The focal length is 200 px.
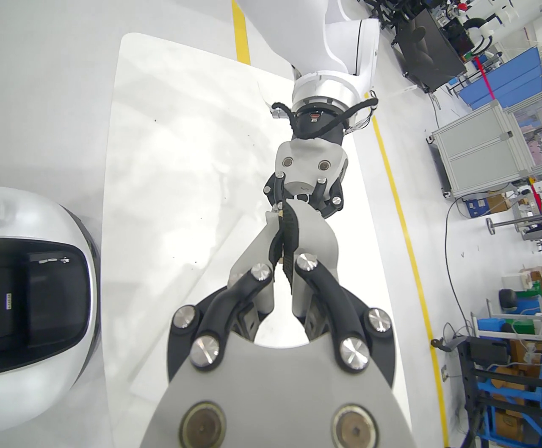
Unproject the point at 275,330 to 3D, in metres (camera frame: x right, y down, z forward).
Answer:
(0.000, 0.208, 0.360)

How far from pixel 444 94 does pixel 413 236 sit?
4329 millimetres

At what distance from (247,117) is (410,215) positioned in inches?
84.56

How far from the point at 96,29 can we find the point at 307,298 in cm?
171.8

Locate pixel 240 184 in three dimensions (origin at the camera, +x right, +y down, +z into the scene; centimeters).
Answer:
(-6.9, -6.2, 40.3)

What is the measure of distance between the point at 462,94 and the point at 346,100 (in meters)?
7.631

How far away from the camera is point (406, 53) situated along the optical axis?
3.096 meters

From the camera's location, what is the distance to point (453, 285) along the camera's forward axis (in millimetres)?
2122

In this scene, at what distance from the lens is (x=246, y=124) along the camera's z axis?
44.4 cm

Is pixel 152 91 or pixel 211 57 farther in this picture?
pixel 211 57

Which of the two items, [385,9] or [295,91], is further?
[385,9]

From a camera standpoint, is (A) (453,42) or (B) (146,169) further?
(A) (453,42)

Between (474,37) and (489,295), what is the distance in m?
3.829

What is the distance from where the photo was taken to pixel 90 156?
32.85 inches

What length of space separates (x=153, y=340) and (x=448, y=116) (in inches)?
213.67

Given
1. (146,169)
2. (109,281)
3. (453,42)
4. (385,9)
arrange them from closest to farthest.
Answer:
(109,281), (146,169), (453,42), (385,9)

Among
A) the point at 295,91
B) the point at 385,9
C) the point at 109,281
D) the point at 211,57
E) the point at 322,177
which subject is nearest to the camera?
the point at 322,177

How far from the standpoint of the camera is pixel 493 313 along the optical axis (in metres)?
2.571

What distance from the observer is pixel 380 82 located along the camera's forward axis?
256.8cm

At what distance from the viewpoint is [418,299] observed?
173.9 cm

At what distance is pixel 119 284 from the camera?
0.275 meters

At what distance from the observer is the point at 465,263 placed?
7.967ft

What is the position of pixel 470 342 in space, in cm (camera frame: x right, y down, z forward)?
(170.6, 111.4, 162.5)
